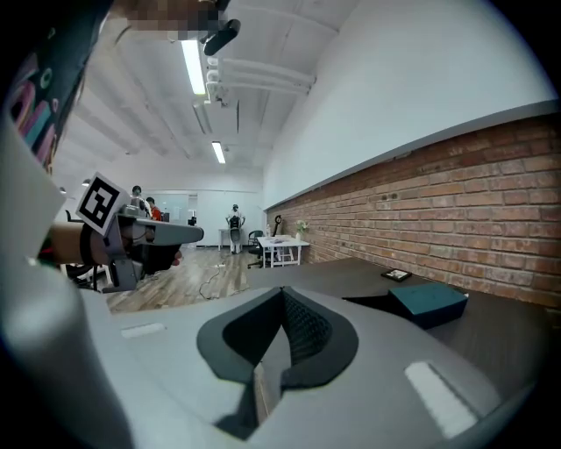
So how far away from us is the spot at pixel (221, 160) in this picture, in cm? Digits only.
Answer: 365.7
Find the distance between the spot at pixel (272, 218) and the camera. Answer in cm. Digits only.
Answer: 380.2
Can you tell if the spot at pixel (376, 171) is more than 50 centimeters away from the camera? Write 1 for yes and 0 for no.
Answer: 1
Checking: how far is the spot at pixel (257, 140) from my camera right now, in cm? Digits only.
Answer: 311.0
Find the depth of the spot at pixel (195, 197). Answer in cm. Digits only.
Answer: 393.0
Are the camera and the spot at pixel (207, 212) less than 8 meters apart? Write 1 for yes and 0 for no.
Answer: 1
